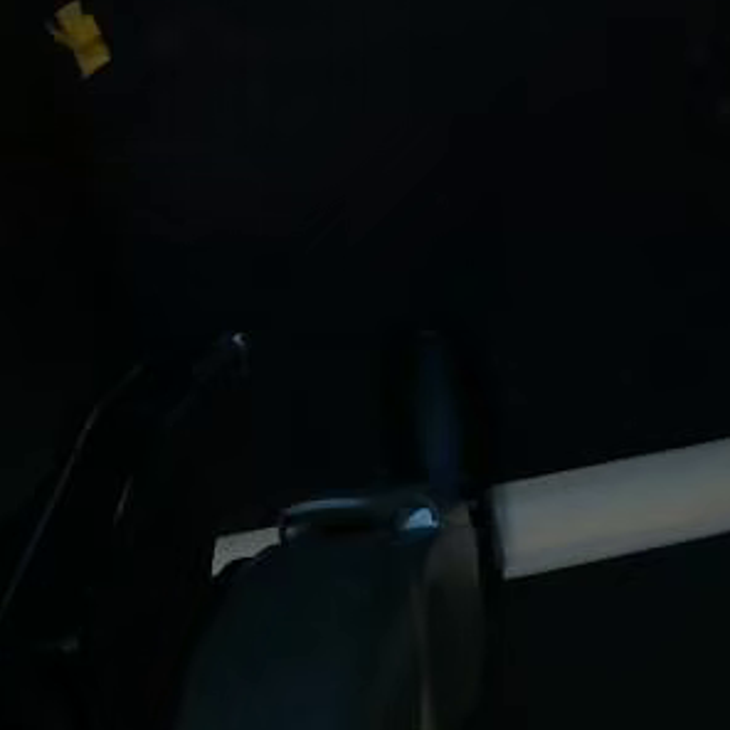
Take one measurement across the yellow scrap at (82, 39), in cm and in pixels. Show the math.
Physical size ~ 4.9 cm
Opposite edges: (59, 8), (103, 67)
Apparent size = sqrt((103 - 59)**2 + (67 - 8)**2) = 74 px
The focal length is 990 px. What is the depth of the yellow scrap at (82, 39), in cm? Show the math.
Distance from the camera = focal length * physical size / apparent size = 990 * 4.9 / 74 = 65.6 cm
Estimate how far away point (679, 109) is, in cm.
65.0
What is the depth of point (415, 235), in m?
0.65
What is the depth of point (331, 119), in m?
0.65
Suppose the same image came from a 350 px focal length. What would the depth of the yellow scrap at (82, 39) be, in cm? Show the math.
Distance from the camera = focal length * physical size / apparent size = 350 * 4.9 / 74 = 23.2 cm
